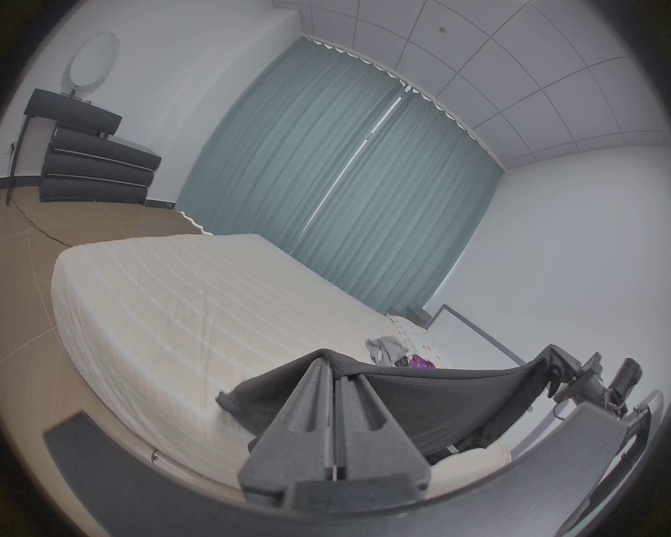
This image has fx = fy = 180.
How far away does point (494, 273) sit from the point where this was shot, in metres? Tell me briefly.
Somewhere near 1.36 metres.
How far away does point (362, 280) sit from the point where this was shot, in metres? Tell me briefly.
Somewhere near 2.00 metres.
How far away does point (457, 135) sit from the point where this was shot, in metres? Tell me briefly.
Somewhere near 1.65 metres.
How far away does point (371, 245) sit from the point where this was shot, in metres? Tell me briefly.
Somewhere near 1.92 metres.
